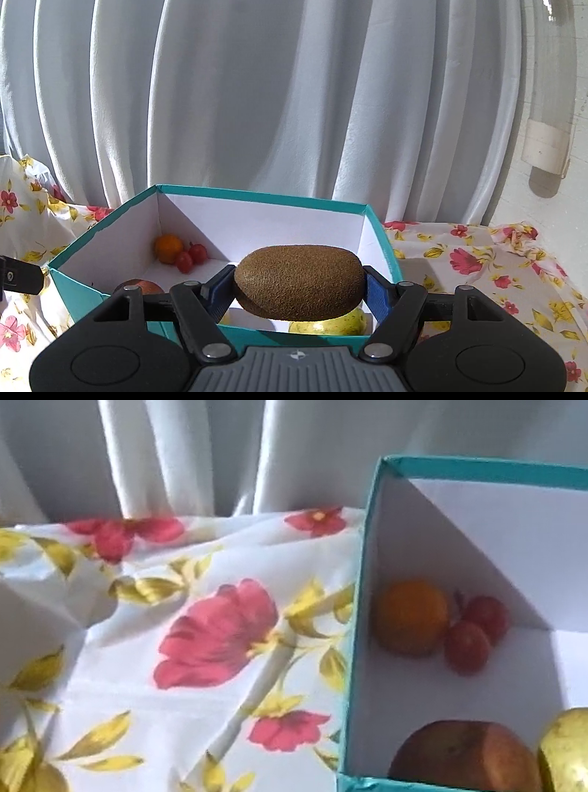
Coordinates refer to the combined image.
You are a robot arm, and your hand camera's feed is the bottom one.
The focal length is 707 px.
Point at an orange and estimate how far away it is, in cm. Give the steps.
Position in the image: (411, 616)
Edges: (405, 656), (415, 578)
Apparent size = sqrt((415 - 405)**2 + (656 - 578)**2) = 79 px
Actual size ~ 4.3 cm
Depth = focal length * actual size / apparent size = 707 * 4.3 / 79 = 38.5 cm
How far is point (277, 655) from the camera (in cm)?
39.3
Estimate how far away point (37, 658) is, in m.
0.392
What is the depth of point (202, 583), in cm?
42.9
